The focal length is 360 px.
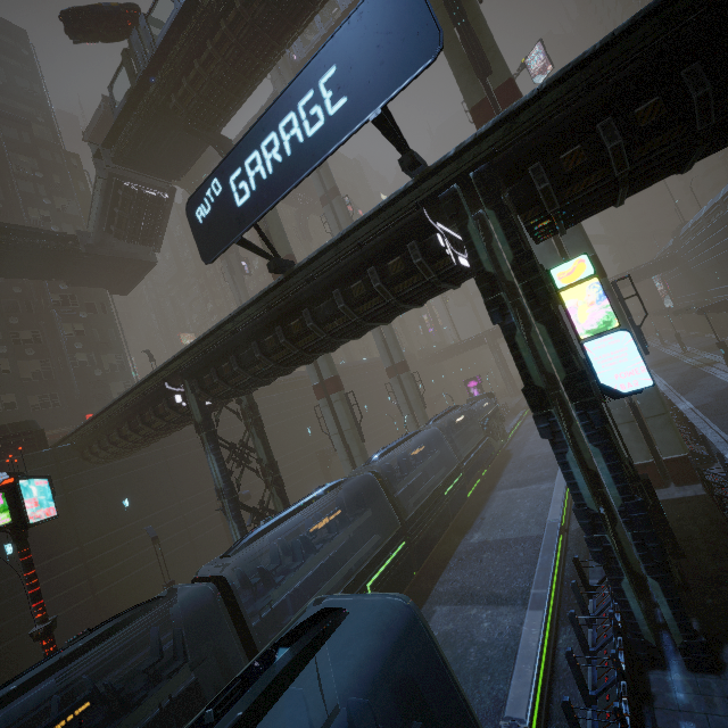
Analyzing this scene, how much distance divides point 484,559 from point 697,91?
17742 millimetres

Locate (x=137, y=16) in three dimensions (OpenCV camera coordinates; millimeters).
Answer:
(-14096, -21585, 22609)

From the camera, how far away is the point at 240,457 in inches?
647

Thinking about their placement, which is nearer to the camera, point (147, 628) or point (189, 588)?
point (189, 588)

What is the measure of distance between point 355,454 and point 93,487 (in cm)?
1636

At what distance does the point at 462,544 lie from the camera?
19.5 metres

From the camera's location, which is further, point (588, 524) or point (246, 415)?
point (246, 415)

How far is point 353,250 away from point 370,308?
176cm

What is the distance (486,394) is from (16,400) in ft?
129

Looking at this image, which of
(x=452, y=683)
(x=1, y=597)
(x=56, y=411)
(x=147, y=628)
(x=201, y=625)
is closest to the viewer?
(x=452, y=683)

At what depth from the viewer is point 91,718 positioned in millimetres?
14422

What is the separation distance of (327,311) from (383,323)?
2212 mm

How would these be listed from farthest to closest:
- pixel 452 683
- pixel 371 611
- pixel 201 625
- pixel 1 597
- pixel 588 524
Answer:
pixel 1 597
pixel 201 625
pixel 588 524
pixel 371 611
pixel 452 683

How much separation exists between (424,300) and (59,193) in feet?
152

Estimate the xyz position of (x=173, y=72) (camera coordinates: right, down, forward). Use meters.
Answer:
(-10.86, -16.63, 20.75)

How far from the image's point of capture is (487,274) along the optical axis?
8984 mm

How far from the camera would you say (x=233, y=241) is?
31.6 ft

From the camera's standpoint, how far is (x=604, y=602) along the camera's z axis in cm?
970

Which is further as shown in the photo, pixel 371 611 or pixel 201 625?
pixel 201 625

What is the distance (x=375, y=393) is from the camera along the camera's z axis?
51.9 meters

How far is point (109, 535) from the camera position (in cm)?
2238

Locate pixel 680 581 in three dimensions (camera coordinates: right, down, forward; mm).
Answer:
(8254, 5676, 9484)

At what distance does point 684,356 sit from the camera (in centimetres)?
4109
